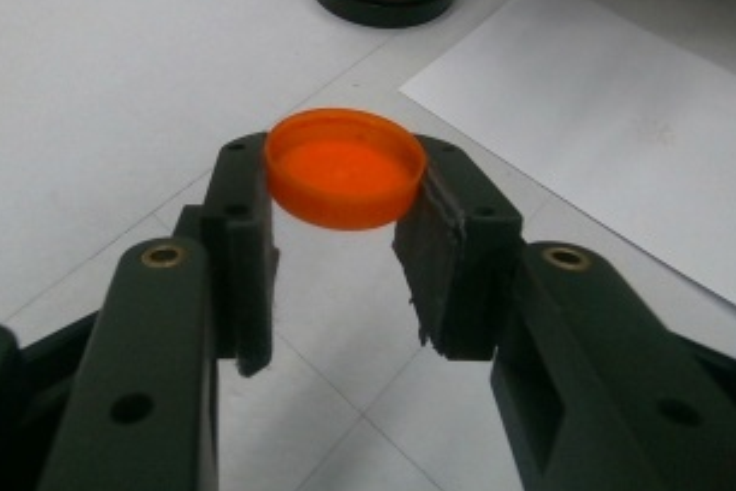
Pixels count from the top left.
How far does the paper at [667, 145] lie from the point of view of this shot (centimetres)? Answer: About 19.4 centimetres.
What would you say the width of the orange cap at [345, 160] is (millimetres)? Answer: About 31 millimetres.
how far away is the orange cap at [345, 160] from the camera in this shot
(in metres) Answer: About 0.108 metres.
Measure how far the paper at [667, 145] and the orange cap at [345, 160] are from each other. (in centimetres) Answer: About 15.5 centimetres.
